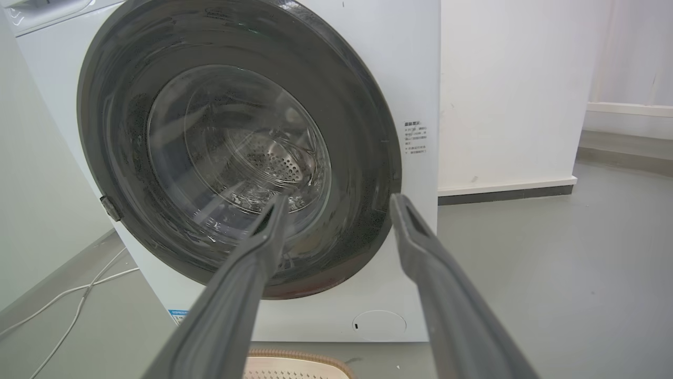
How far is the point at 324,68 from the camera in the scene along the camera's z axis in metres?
0.306

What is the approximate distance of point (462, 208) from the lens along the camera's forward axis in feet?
3.429

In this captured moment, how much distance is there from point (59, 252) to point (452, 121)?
1732mm

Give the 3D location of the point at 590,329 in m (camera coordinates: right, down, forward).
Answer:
(0.567, 0.320, 0.541)

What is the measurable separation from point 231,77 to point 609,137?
1682 millimetres

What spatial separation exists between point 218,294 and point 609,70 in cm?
164.1

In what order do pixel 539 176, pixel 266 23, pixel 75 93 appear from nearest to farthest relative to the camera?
pixel 266 23 < pixel 75 93 < pixel 539 176

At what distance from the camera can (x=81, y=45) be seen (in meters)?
0.367

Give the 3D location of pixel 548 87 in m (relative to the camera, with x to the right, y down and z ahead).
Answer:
(0.706, -0.321, 0.832)

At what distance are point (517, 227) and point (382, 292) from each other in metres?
0.652

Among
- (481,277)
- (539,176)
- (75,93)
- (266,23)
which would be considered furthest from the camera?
(539,176)

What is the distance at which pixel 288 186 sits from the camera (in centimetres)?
48.9

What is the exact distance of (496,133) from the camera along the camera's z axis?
921 mm

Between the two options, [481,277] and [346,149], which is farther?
[481,277]

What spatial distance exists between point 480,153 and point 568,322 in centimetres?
58.7

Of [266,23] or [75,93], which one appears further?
[75,93]

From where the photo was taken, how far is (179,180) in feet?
1.555

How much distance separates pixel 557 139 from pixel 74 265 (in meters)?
2.077

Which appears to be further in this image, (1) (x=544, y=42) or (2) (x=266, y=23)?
(1) (x=544, y=42)

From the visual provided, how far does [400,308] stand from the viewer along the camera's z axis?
0.529 m

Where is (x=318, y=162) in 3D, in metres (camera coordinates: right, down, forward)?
(-0.026, -0.037, 0.424)

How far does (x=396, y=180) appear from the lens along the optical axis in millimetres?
346

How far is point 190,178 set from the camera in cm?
48.6
